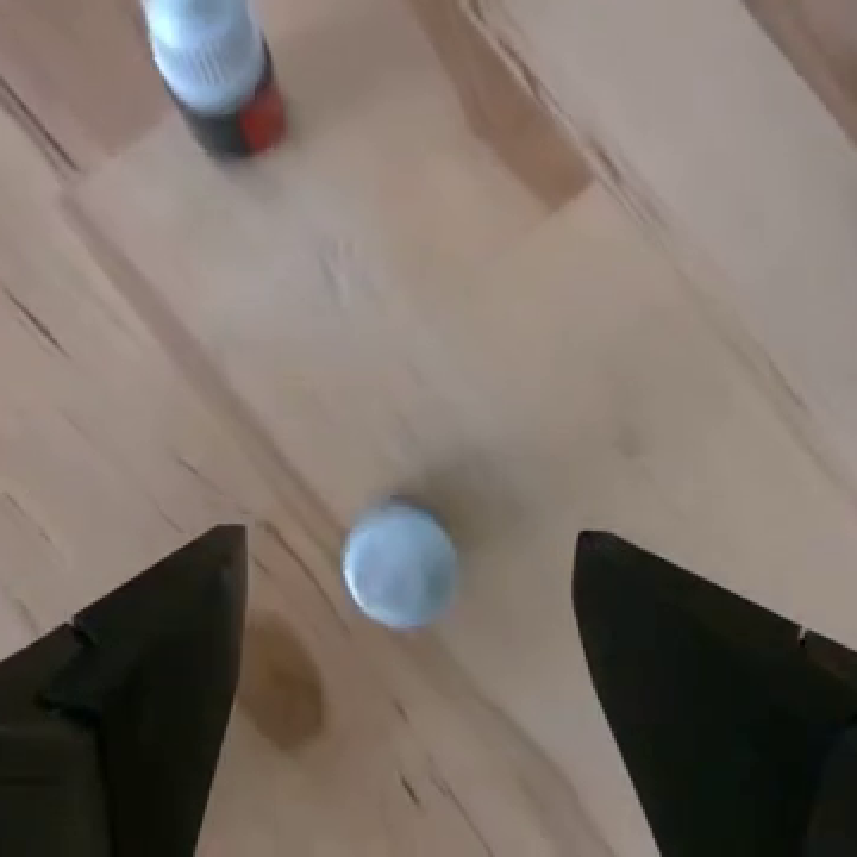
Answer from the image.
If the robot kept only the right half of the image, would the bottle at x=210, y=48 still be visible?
no
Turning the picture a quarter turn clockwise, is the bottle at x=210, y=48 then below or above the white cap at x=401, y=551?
above
